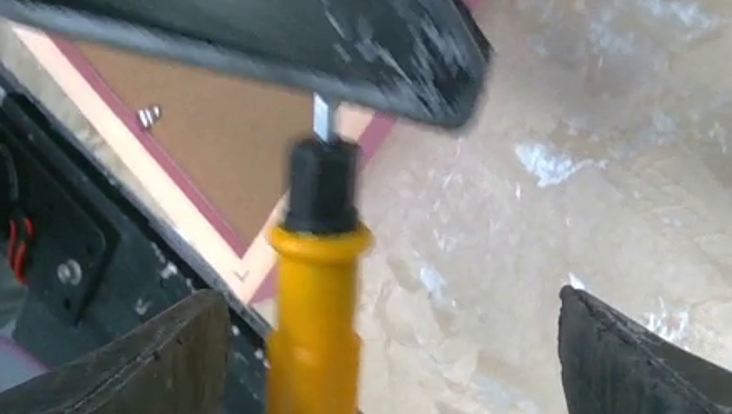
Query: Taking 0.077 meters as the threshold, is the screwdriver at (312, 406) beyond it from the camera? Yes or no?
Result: yes
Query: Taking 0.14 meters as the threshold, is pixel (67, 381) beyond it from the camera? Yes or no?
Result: no
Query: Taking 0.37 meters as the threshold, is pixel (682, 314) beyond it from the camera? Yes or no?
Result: no
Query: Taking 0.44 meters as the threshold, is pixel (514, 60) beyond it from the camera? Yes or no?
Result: no
